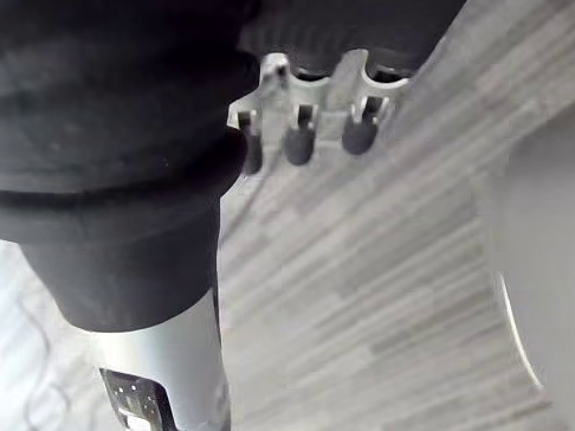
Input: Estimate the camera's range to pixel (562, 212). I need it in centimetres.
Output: 18.4 centimetres, roughly.
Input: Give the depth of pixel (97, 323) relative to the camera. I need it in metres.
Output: Pixel (97, 323) sits about 0.058 metres away.
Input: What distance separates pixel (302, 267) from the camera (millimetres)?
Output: Around 752 millimetres.
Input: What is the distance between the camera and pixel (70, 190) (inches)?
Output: Depth: 1.8 inches.
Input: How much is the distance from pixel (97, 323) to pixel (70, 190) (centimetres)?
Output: About 2.5 centimetres.
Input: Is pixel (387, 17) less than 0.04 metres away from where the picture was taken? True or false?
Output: false
